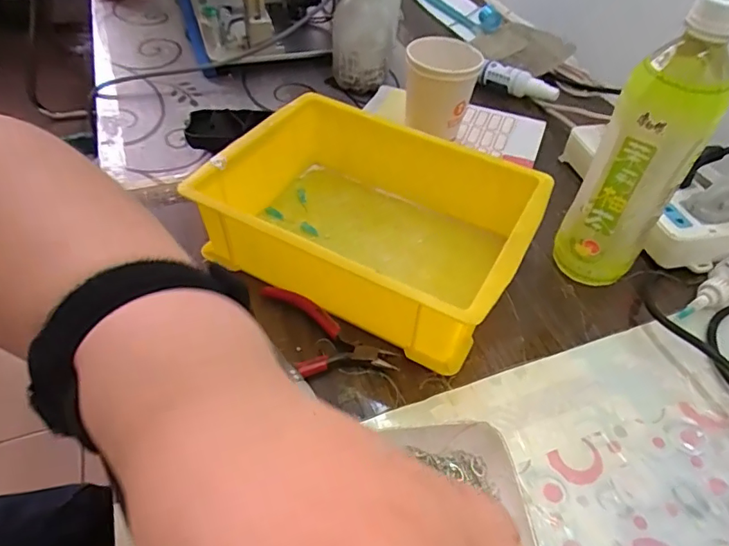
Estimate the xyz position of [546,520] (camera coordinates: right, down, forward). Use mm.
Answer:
(109, 148, 303)

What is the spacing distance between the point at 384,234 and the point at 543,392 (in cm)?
19.2

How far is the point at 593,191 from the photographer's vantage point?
390mm

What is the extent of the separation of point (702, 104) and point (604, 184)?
78mm

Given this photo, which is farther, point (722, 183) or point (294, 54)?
point (294, 54)

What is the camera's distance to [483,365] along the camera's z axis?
1.237ft

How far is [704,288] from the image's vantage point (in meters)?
0.419

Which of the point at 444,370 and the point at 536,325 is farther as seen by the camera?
the point at 536,325

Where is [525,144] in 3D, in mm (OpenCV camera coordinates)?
(177, -141, 561)

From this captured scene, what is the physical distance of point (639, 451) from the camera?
0.336 meters

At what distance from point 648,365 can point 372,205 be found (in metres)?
0.271

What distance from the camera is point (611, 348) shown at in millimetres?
393

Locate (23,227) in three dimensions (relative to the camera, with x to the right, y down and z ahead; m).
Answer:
(-0.180, -0.024, 0.278)

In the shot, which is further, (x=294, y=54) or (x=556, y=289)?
(x=294, y=54)

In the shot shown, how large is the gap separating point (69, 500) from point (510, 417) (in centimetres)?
31.7

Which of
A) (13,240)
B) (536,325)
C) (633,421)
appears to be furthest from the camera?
(536,325)

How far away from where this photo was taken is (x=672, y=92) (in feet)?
1.040

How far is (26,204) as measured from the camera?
265 millimetres

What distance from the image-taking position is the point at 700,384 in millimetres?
368

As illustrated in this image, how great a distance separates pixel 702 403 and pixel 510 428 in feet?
0.471

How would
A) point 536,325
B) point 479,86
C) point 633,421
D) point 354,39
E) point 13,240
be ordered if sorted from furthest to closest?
point 479,86 > point 354,39 > point 536,325 > point 633,421 > point 13,240

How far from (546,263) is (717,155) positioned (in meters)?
0.194

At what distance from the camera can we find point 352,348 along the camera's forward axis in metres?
0.373
